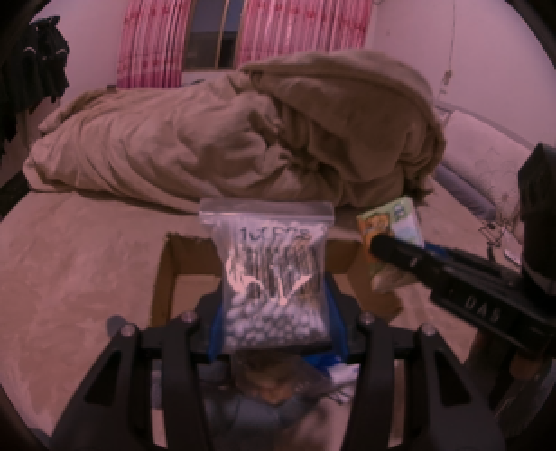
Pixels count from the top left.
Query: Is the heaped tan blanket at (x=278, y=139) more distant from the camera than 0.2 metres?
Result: Yes
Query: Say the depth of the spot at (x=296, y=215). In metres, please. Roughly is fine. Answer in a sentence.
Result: The z-distance from the camera to the spot at (x=296, y=215) is 0.13 metres.
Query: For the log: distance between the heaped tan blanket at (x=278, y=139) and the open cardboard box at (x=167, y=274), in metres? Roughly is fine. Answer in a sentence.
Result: From the heaped tan blanket at (x=278, y=139) to the open cardboard box at (x=167, y=274) it is 0.31 metres.
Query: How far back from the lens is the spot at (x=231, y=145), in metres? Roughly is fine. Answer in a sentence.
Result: The range from the camera to the spot at (x=231, y=145) is 0.33 metres.
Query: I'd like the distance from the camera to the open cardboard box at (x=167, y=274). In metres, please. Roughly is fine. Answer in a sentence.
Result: The distance from the camera to the open cardboard box at (x=167, y=274) comes out to 0.21 metres.
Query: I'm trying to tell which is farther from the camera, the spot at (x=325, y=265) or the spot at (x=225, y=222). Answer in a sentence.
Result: In this photo, of the spot at (x=325, y=265) and the spot at (x=225, y=222), the more distant one is the spot at (x=325, y=265).
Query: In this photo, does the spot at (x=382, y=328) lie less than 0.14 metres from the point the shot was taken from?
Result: Yes
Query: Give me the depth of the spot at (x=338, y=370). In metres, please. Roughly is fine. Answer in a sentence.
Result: Relative to the camera, the spot at (x=338, y=370) sits at a depth of 0.14 metres.
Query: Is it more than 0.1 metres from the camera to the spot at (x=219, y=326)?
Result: No
